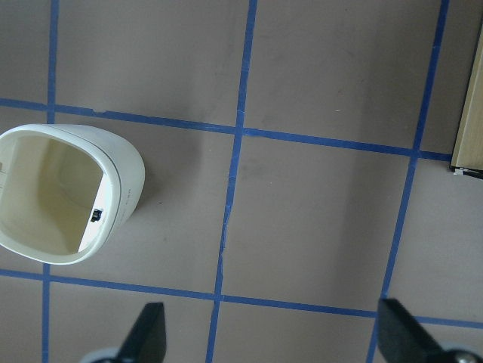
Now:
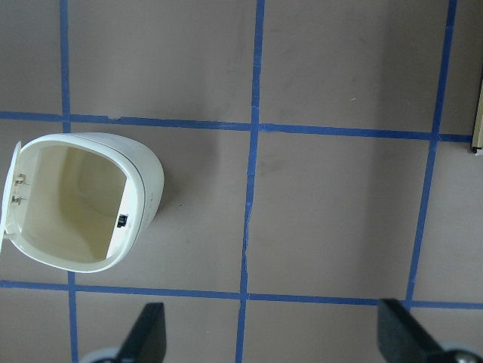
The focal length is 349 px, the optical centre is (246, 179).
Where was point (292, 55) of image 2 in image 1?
[280, 62]
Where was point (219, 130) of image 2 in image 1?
[203, 131]
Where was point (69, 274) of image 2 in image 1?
[43, 264]
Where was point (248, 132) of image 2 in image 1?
[232, 135]
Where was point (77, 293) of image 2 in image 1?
[51, 283]
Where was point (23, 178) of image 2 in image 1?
[0, 165]
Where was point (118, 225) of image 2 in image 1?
[92, 220]
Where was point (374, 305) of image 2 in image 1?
[346, 314]
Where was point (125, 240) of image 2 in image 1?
[98, 234]
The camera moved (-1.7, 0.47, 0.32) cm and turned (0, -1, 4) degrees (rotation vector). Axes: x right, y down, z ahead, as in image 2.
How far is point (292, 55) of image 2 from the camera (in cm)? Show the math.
In image 1: (280, 62)
Lens distortion: small
Corrected for the turn = (280, 62) rotated by (0, 1, -4) degrees = (278, 60)
Parallax in x = 278 - 292 = -14 px
Pixels from centre = 278 - 246 = 32 px
Depth = (focal length × move right - pixels from centre × move ahead) / parallax = (349 × (-1.7) - 32 × 0.32) / (-14) = (-593.3 - 10.24) / (-14) = -603.54 / (-14) = 43.1 cm
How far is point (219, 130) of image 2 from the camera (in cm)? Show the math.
In image 1: (203, 131)
Lens distortion: small
Corrected for the turn = (203, 131) rotated by (0, 1, -4) degrees = (206, 134)
Parallax in x = 206 - 219 = -13 px
Pixels from centre = 206 - 246 = -40 px
Depth = (focal length × move right - pixels from centre × move ahead) / parallax = (349 × (-1.7) - (-40) × 0.32) / (-13) = (-593.3 - (-12.8)) / (-13) = -580.5 / (-13) = 44.7 cm
